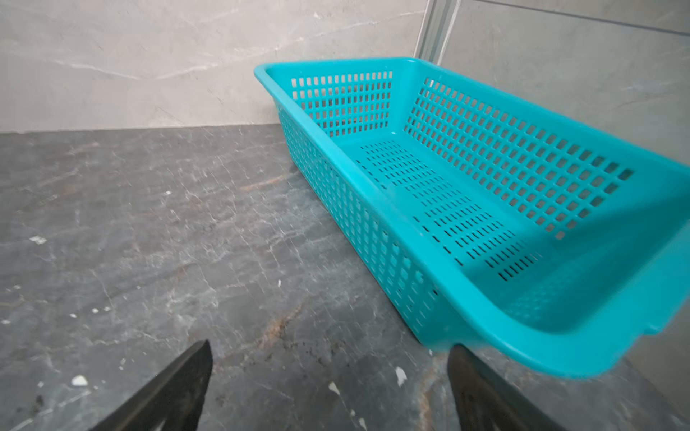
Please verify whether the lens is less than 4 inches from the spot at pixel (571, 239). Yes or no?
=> No
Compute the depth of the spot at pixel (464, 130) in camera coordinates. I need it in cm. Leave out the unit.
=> 30.2
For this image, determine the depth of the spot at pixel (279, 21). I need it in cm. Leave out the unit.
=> 35.3
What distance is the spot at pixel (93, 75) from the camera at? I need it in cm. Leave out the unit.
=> 33.9
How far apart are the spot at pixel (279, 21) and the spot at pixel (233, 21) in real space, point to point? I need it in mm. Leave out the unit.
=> 64
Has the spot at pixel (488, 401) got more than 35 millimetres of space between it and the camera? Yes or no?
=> Yes
